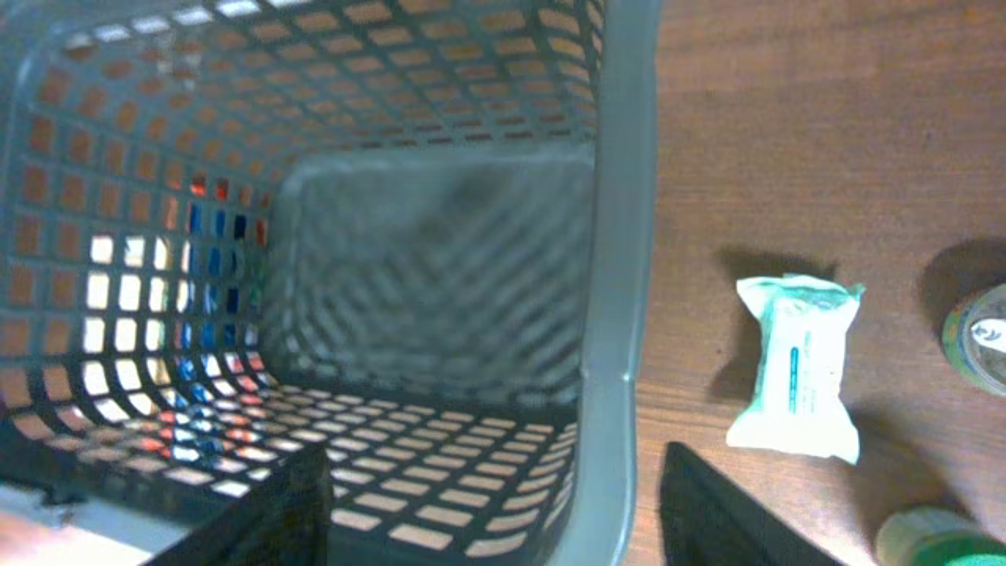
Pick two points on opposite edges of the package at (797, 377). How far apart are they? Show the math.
True size: about 12.3 cm
Opposite edges: (792, 452), (805, 275)
Size in the image = sqrt((805 - 792)^2 + (452 - 275)^2) = 177 px
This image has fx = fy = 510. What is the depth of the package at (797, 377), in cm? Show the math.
Distance from the camera = focal length * true size / size in the image = 510 * 12.3 / 177 = 35.4 cm
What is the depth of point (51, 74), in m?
0.34
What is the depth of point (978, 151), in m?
0.35
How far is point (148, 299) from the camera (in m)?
0.42
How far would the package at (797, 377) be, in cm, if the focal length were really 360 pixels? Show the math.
Distance from the camera = focal length * true size / size in the image = 360 * 12.3 / 177 = 25.0 cm
